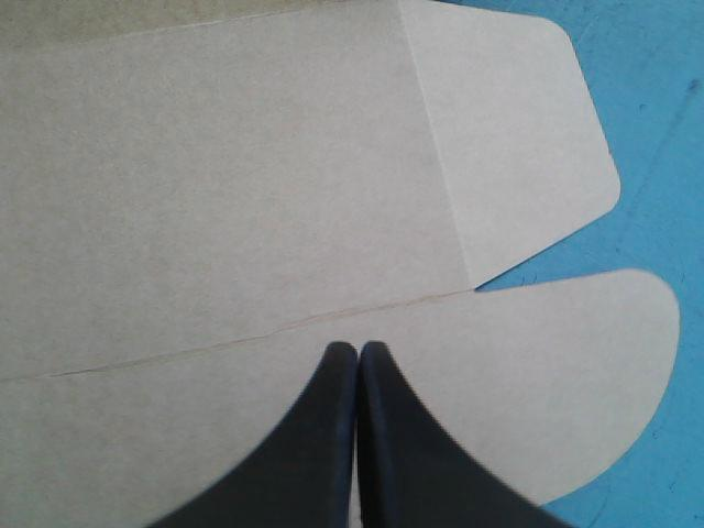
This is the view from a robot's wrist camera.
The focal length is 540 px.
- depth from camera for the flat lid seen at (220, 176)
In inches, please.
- Around 11.5 in
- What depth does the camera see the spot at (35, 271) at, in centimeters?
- Around 27.1 cm
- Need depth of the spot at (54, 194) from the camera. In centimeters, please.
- Around 28.5 cm
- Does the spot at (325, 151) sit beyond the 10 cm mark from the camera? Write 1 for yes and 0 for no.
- 1
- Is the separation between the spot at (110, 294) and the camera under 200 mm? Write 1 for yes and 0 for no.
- 0
